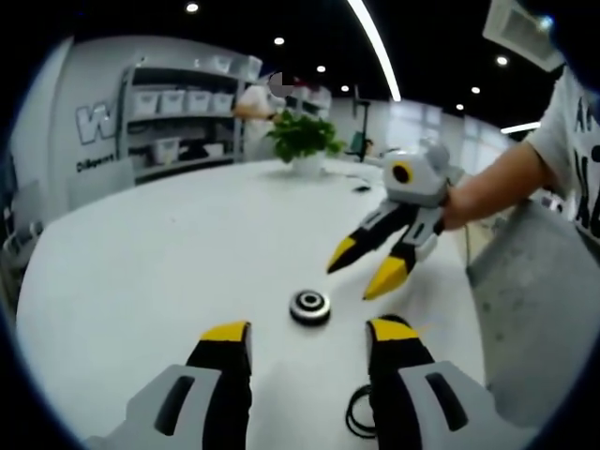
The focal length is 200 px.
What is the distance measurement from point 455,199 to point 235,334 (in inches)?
11.21

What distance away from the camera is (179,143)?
1.913m

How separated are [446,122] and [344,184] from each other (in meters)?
5.066

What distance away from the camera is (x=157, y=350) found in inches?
4.86

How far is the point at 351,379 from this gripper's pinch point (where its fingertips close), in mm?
78

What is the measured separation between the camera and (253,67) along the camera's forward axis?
2.030m

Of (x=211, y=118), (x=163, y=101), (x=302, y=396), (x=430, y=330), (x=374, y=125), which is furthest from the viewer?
(x=374, y=125)

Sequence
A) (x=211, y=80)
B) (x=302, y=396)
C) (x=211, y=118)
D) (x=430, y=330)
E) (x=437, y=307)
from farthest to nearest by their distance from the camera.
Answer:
1. (x=211, y=118)
2. (x=211, y=80)
3. (x=437, y=307)
4. (x=430, y=330)
5. (x=302, y=396)

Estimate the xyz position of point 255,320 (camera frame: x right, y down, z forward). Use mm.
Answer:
(-52, 92, 185)

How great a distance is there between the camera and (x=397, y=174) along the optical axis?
0.682ft

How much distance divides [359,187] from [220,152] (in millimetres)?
2310

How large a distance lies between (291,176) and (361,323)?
78.2 centimetres

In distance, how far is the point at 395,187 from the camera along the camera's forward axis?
222 millimetres

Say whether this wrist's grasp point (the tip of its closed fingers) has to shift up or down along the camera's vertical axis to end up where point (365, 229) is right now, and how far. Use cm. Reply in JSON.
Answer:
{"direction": "up", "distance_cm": 6.0}

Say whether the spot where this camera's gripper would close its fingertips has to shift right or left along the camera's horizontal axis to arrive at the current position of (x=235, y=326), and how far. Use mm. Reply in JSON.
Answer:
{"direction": "left", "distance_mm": 42}

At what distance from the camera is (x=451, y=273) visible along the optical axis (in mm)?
275

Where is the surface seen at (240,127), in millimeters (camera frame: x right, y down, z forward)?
(-834, -1304, 2185)

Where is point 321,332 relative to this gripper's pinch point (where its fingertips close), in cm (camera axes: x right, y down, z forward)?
(1.1, 4.3, 6.4)

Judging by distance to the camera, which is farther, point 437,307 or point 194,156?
point 194,156

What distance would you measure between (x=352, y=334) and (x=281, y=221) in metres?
0.282

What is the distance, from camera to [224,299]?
204mm

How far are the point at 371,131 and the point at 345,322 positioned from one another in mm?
5533

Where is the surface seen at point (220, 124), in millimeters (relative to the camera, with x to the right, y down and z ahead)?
(-1292, -1598, 2504)

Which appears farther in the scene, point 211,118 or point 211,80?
point 211,118

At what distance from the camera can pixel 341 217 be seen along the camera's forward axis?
1.510 feet

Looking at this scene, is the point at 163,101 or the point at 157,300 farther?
the point at 163,101

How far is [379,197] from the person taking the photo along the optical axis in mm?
672
